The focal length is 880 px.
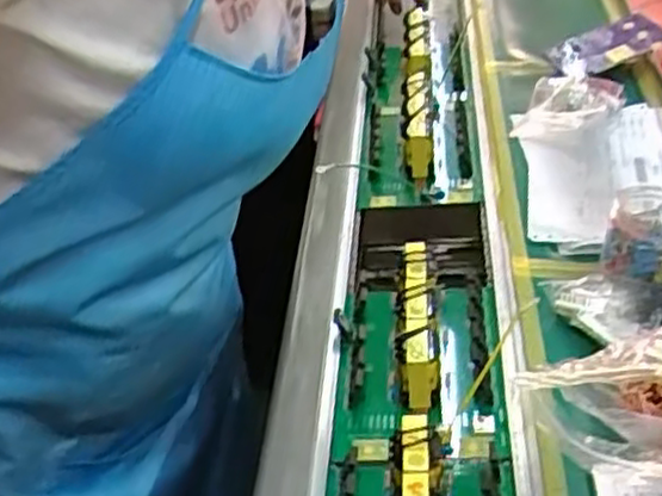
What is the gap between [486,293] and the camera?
73.2 cm

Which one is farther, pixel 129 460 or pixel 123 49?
pixel 129 460

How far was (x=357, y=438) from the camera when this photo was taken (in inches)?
24.55

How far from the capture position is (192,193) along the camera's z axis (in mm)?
560

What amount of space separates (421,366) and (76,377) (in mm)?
239

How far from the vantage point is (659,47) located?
38.17 inches

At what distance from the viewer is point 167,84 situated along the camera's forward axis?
1.560 ft

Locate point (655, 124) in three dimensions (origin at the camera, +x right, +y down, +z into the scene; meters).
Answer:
(0.336, -0.128, 0.901)

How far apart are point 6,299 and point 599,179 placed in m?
0.554

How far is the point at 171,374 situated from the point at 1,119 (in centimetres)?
27.9

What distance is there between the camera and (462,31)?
102.8cm

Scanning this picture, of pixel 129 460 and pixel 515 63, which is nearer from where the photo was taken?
pixel 129 460

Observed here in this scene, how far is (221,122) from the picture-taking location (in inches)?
20.20

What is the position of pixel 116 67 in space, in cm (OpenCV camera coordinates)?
(-11.1, -9.3, 45.4)

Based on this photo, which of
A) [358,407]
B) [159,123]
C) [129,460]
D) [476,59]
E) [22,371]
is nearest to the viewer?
[159,123]

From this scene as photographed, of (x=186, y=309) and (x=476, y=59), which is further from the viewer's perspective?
(x=476, y=59)

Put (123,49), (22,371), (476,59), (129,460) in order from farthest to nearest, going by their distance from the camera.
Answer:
(476,59) → (129,460) → (22,371) → (123,49)

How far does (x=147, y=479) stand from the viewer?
746mm

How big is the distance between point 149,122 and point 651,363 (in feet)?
1.016

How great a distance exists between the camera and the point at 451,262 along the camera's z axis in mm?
901

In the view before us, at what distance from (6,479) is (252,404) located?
1.059 ft

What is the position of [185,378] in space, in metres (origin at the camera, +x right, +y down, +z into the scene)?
(-0.119, 0.107, 0.721)

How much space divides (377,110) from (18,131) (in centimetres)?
59.3
